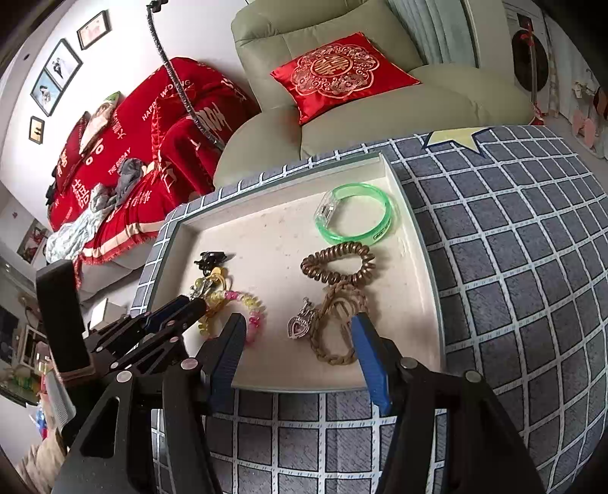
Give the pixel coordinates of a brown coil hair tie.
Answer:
(336, 262)

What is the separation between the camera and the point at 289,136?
56.7 centimetres

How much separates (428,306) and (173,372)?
0.503ft

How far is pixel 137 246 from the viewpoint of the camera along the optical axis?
3.308 feet

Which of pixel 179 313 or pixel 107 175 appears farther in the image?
pixel 107 175

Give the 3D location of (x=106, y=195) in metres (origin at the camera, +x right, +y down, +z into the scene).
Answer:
(-1.297, -0.436, 1.145)

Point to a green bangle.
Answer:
(355, 216)

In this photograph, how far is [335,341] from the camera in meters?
0.166

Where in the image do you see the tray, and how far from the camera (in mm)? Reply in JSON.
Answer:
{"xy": [281, 243], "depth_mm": 241}

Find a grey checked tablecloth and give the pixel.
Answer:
[512,266]

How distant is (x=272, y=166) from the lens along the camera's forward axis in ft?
1.629

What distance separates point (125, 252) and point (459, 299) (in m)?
1.405

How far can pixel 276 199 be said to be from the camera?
0.891 feet

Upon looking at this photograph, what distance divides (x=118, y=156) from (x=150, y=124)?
36.1 cm

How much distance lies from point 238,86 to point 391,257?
1.486 m

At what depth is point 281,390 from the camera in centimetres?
13.2

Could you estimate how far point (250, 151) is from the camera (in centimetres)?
55.6

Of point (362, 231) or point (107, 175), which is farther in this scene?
point (107, 175)

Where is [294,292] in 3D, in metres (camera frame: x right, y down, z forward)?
(-0.003, 0.029, 0.204)

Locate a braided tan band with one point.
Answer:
[336,326]

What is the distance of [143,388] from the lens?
2.50 inches

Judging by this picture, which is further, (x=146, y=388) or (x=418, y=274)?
(x=418, y=274)
